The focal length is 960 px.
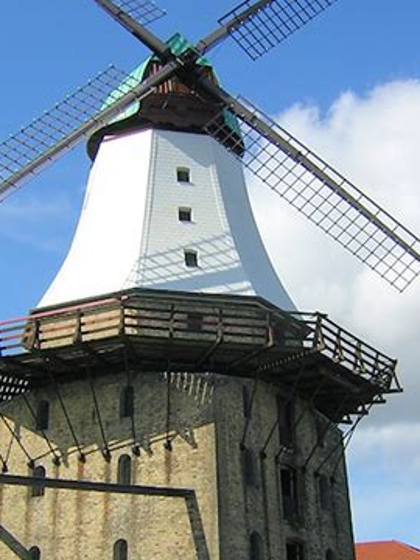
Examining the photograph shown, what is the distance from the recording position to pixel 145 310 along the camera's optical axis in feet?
95.7

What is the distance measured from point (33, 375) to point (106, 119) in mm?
10225

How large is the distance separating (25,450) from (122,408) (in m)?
3.75

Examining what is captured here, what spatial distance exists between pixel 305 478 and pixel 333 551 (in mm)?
3056

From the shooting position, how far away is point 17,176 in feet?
109

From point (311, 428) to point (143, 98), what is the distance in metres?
13.6

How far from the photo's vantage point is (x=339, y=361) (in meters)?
31.1

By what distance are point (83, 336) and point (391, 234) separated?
1146 cm

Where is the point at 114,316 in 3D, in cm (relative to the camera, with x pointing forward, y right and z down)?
(2939, -292, 112)

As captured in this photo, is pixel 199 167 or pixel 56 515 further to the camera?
pixel 199 167

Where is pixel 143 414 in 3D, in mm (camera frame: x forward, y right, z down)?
(29500, -2048, 4161)

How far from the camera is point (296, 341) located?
3065cm

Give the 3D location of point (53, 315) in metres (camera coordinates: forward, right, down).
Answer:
(30.17, -4.89, 1.11)

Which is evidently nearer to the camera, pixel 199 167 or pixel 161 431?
pixel 161 431

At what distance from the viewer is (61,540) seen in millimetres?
29114

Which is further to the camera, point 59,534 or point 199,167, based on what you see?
point 199,167

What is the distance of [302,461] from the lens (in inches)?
1284

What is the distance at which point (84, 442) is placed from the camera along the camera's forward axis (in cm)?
3005

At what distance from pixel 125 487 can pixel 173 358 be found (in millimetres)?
4886

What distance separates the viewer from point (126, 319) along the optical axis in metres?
29.7

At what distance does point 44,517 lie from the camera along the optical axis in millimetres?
29678
